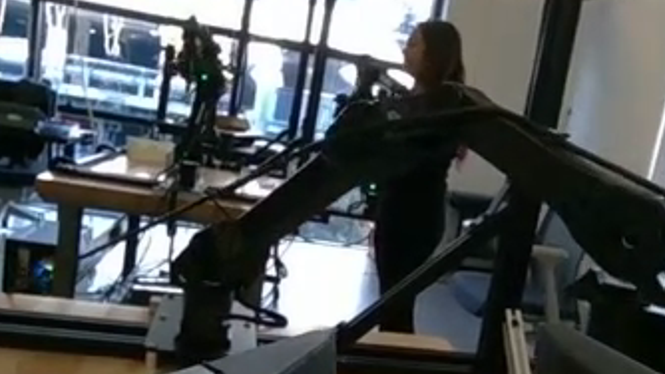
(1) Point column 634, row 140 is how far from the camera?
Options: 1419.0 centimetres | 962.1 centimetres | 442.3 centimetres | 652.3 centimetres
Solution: 442.3 centimetres
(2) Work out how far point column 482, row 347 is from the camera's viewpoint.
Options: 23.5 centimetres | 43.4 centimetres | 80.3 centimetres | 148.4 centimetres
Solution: 80.3 centimetres
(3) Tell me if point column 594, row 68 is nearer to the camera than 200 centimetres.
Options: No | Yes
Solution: No
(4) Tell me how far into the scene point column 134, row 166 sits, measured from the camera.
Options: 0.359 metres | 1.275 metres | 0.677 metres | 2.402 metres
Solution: 2.402 metres
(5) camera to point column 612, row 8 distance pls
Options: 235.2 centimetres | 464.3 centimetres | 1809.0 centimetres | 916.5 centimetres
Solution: 464.3 centimetres
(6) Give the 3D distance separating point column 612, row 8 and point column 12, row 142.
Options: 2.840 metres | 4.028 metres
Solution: 4.028 metres
